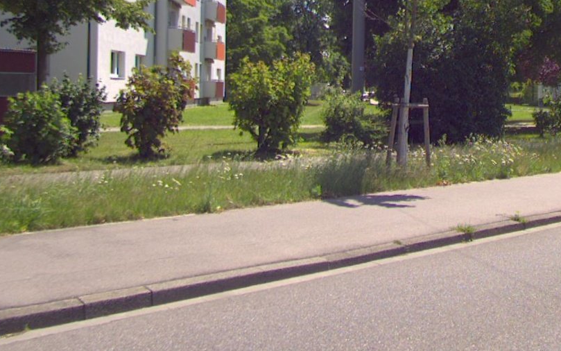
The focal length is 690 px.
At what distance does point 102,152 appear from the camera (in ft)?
51.5

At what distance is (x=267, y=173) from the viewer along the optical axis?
10167 millimetres

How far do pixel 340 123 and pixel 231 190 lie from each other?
7610 millimetres

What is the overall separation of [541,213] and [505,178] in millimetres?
3081

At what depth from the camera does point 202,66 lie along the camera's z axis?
47661 millimetres

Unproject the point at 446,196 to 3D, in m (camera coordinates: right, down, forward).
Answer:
(2.31, 0.28, 9.49)

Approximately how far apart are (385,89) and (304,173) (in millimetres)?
9032

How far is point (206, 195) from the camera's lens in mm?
8503

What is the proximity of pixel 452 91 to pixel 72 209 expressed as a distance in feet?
39.5

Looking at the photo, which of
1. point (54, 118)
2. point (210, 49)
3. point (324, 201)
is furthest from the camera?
point (210, 49)

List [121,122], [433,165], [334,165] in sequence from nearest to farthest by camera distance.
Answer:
[334,165] < [433,165] < [121,122]

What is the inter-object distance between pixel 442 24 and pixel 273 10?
6171 cm

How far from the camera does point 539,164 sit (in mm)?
12513

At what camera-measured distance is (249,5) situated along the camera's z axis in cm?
6879

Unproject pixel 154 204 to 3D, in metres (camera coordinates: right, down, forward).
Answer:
(-1.44, 0.30, 8.20)

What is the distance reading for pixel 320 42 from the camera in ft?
243

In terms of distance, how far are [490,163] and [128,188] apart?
6507 mm

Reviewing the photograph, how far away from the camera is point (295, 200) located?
9.14 m

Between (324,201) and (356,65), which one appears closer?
(324,201)

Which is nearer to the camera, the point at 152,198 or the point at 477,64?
the point at 152,198

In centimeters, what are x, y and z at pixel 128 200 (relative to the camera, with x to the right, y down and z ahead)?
(-171, 26, 807)

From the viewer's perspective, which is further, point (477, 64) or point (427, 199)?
point (477, 64)

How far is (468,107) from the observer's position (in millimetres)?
17768
